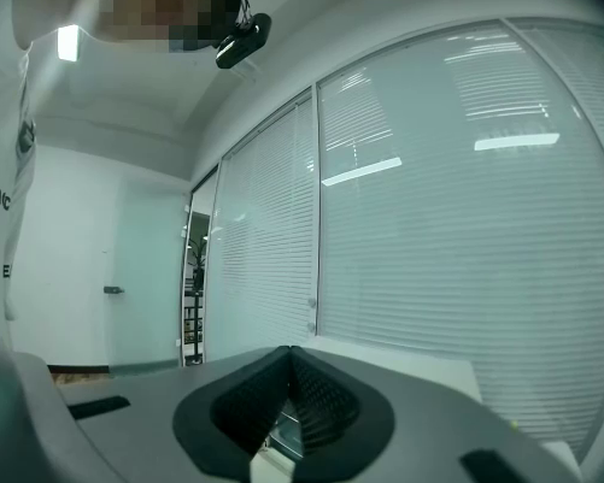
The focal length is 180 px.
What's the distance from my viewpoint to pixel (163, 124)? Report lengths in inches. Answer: Along the camera's viewing axis, pixel (163, 124) is 72.2 in out.
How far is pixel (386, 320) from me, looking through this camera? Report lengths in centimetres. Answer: Pixel (386, 320) has a depth from the camera of 47.7 cm.
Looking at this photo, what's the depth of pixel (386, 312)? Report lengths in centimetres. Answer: The z-distance from the camera to pixel (386, 312) is 48.3 cm.
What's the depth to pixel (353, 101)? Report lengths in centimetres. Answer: The distance between the lens and pixel (353, 101) is 68.8 cm.
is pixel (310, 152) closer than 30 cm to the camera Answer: No.
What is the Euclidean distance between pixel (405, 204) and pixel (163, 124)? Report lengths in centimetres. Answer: Straight-line distance, pixel (405, 204) to pixel (163, 124): 288.5 cm.
